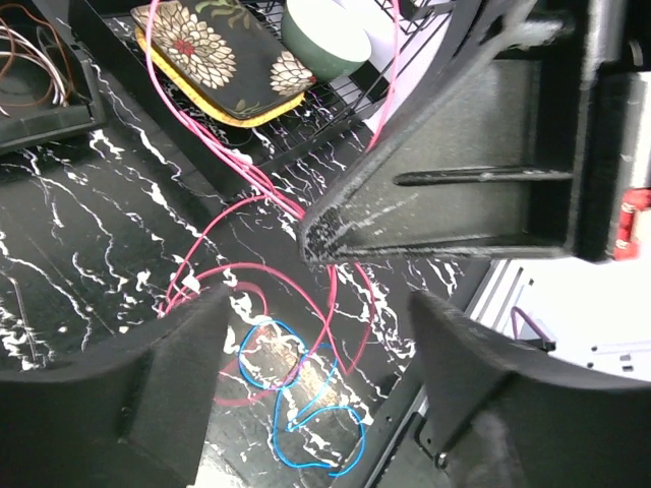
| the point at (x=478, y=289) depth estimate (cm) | 66 |
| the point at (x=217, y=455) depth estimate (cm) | 37 |
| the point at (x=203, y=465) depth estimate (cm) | 36 |
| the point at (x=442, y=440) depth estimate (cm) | 11 |
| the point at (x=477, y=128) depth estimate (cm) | 12 |
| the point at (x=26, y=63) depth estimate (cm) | 43 |
